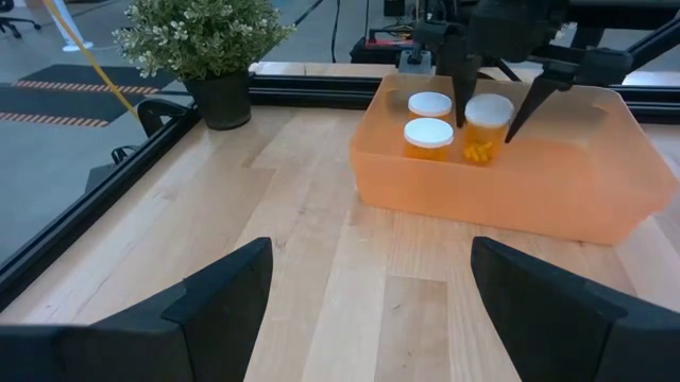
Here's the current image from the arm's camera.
Tell the distance of the fingers tips to the translucent orange bin at pixel (x=553, y=186).

Approx. 8.6 inches

tcp to the white-capped amber bottle at pixel (x=488, y=126) along the approach axis, how far

Approx. 10.0 inches

Should you shift left or right to be lined up with the white-capped amber bottle at pixel (x=488, y=126)?

Right

